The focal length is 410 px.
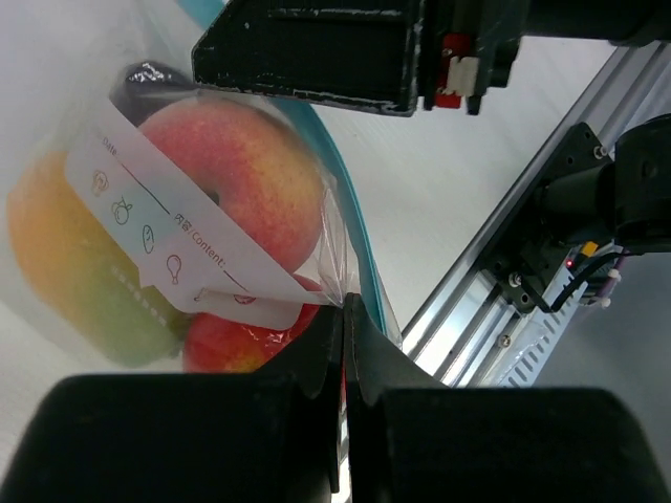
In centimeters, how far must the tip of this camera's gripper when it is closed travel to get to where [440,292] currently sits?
19.7

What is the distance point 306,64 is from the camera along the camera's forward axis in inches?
4.85

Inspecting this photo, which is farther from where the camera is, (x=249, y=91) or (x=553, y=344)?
(x=553, y=344)

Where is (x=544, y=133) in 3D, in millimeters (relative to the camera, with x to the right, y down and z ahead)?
(195, -113, 389)

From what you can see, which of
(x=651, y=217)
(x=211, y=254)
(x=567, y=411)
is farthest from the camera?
(x=651, y=217)

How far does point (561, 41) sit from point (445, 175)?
0.215m

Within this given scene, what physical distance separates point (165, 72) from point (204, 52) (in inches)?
5.42

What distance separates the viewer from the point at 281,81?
129mm

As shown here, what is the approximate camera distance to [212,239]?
144 millimetres

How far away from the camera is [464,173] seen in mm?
346

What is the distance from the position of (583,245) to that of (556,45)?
20.4 cm

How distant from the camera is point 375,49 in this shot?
0.370ft

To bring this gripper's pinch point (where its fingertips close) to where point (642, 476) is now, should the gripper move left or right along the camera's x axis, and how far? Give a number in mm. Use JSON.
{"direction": "right", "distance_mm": 21}

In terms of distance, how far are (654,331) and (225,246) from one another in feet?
1.595

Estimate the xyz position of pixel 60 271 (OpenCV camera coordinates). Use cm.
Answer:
(-15.1, 1.1, 21.8)

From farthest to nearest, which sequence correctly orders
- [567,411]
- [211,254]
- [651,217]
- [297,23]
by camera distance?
[651,217]
[211,254]
[297,23]
[567,411]

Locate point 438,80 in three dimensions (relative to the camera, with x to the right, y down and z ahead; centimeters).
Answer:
(2.7, -4.7, 11.2)

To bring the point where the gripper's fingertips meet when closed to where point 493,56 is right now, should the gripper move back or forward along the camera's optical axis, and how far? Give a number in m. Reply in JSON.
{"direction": "back", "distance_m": 0.048}

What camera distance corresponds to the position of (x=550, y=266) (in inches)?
14.00

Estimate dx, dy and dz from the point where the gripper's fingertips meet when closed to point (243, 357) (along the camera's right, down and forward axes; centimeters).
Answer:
(-3.9, 2.2, 1.0)

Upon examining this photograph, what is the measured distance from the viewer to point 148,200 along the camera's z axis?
0.149 m

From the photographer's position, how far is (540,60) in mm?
393

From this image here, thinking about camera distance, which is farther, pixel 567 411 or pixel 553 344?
pixel 553 344

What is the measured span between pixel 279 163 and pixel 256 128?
0.059 feet

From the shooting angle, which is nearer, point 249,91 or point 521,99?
point 249,91

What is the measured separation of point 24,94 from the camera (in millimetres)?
222

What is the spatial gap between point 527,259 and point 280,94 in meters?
0.284
